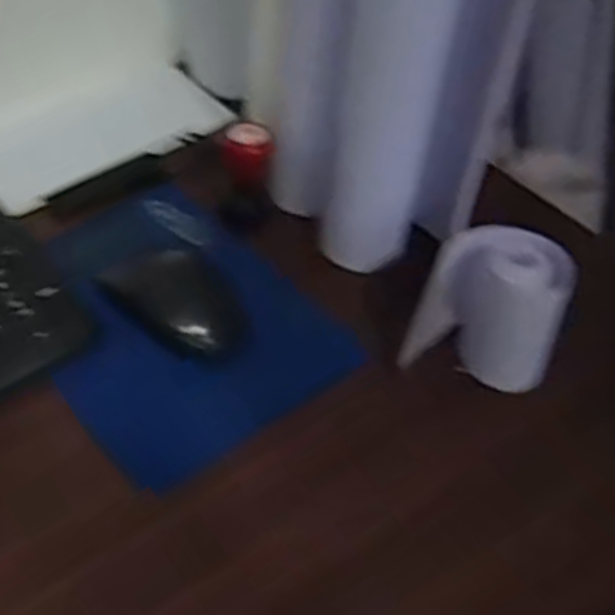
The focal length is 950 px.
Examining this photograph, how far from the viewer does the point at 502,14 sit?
53.2 cm

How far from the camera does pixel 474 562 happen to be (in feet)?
2.140

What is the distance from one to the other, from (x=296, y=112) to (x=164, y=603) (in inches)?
13.34

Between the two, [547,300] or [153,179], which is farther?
[153,179]

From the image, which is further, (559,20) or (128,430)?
(559,20)

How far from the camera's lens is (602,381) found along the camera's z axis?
637 mm

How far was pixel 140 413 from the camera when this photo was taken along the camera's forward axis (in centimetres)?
58.9

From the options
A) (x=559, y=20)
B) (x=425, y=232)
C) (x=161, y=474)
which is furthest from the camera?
(x=559, y=20)

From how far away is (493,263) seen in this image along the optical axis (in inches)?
22.62

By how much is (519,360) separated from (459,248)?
78 mm

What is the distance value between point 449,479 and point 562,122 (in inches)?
16.29

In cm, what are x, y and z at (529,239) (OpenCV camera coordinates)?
(12.8, -4.0, 57.8)

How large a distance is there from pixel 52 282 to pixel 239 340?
12.7cm

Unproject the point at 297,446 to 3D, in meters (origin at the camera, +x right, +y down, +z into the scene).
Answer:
(-0.008, 0.099, 0.681)

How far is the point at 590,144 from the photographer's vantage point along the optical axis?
36.22 inches

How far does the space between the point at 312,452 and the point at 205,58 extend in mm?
344

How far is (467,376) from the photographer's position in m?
0.623

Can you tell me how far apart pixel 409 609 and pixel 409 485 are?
3.58 inches

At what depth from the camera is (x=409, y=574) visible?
0.672m

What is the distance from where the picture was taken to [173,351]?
605mm

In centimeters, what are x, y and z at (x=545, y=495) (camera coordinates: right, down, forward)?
(14.7, 11.8, 62.2)

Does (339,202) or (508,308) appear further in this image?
(339,202)

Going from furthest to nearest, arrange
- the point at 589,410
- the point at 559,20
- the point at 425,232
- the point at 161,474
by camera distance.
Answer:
the point at 559,20 → the point at 425,232 → the point at 589,410 → the point at 161,474
